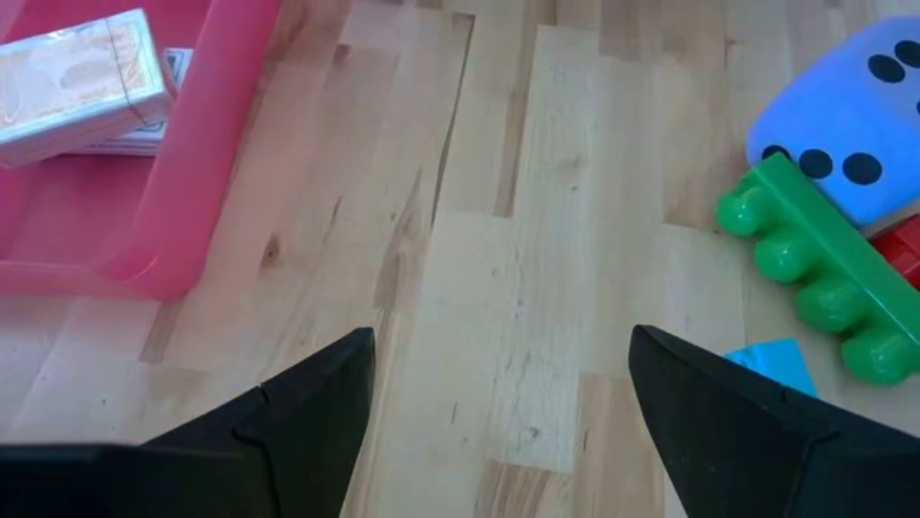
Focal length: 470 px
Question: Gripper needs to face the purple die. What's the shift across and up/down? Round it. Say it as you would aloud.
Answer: right by seventeen centimetres; up by four centimetres

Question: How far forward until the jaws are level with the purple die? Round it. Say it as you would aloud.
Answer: fourteen centimetres

